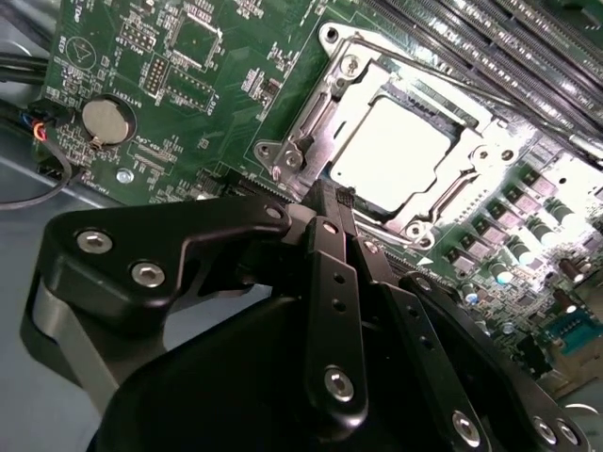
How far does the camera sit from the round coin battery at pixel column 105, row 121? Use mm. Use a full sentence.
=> From where the picture was taken, the round coin battery at pixel column 105, row 121 is about 161 mm away.
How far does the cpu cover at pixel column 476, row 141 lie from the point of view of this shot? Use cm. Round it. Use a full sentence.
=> The distance between the lens and the cpu cover at pixel column 476, row 141 is 16 cm.
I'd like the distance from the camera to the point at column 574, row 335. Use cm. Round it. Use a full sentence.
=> The distance from the camera to the point at column 574, row 335 is 21 cm.
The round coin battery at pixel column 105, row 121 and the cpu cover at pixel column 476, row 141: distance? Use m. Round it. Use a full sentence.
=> The estimated distance from the cpu cover at pixel column 476, row 141 to the round coin battery at pixel column 105, row 121 is 0.16 m.
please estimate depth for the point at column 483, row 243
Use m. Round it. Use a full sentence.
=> The distance between the lens and the point at column 483, row 243 is 0.19 m.
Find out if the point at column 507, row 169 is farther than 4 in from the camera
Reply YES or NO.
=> YES
